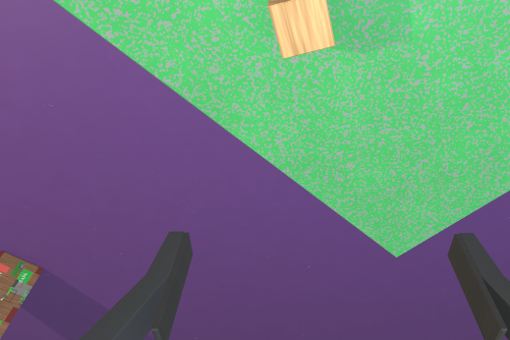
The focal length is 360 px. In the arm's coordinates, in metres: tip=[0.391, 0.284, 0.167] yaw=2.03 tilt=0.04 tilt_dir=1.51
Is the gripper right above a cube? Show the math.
Cube: pixel (301, 19)
Going straight down, the gripper lands at: (293, 19)
Error right in the picture ≈ 0.007 m
Error up in the picture ≈ 0.001 m
Picture right, in the arm's axes = (cos(yaw), sin(yaw)) = (cos(2.03), sin(2.03)) = (-0.443, 0.896)
Picture up, in the arm's axes = (-sin(yaw), cos(yaw)) = (-0.896, -0.443)
Move = error right × picture right + error up × picture up = 0.007 × (-0.443, 0.896) + 0.001 × (-0.896, -0.443) = (-0.004, 0.006) m
Goal = tip + move = (0.391, 0.284) + (-0.004, 0.006) = (0.387, 0.290) m
Distance to move = √((-0.004)² + 0.006²) = 0.007 m
Lined up (within 0.02 m)? 0.007 < 0.02, so yes
